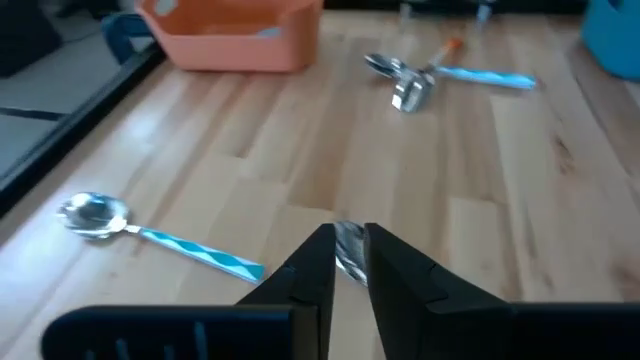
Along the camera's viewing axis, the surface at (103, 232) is 252 millimetres out.
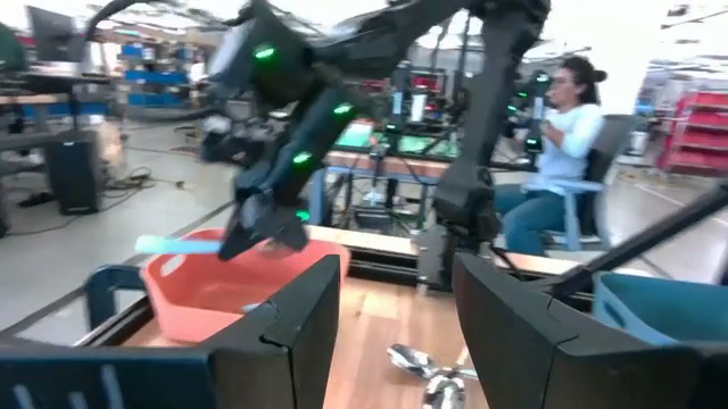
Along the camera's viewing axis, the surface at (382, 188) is 2922 millimetres out.
